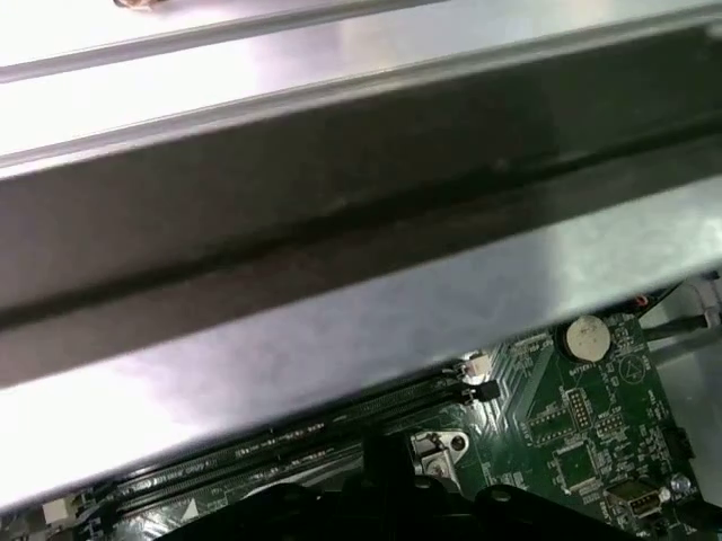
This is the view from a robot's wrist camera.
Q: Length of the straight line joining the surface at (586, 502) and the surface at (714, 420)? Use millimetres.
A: ~85 mm
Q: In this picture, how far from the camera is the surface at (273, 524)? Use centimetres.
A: ~8.4 cm
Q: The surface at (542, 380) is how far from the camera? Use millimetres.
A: ~188 mm
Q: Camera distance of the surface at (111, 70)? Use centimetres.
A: ~19.7 cm
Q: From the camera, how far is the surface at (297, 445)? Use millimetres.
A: ~169 mm
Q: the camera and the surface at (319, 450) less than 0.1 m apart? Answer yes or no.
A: no
